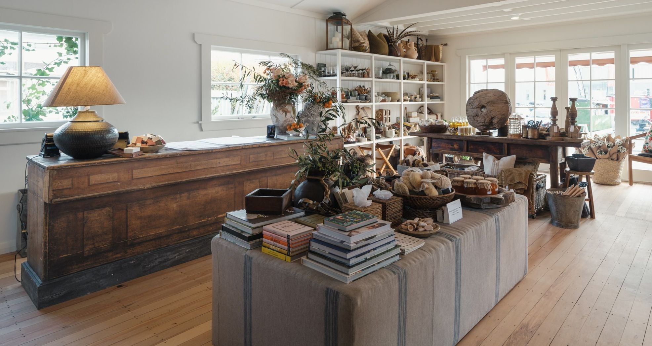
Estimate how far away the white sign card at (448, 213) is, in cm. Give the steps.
Opposite edges: (436, 219), (461, 208)
Real size ≈ 16.1 cm
Size in pixels = √((461 − 436)² + (219 − 208)²) = 27 px
Focal length ≈ 420 px
Depth = focal length × real size ÷ size in pixels = 420 × 16.1 ÷ 27 = 250.4 cm
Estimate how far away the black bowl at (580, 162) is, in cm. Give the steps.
Opposite edges: (565, 158), (595, 160)
Real size ≈ 34.9 cm
Size in pixels = √((595 − 565)² + (160 − 158)²) = 30 px
Depth = focal length × real size ÷ size in pixels = 420 × 34.9 ÷ 30 = 488.6 cm
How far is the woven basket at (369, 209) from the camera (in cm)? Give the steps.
Opposite edges: (342, 205), (382, 212)
Real size ≈ 21.2 cm
Size in pixels = √((382 − 342)² + (212 − 205)²) = 41 px
Depth = focal length × real size ÷ size in pixels = 420 × 21.2 ÷ 41 = 217.2 cm
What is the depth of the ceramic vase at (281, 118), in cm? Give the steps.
Opposite edges: (283, 103), (283, 134)
Real size ≈ 31.9 cm
Size in pixels = 134 − 103 = 31 px
Depth = focal length × real size ÷ size in pixels = 420 × 31.9 ÷ 31 = 432.2 cm
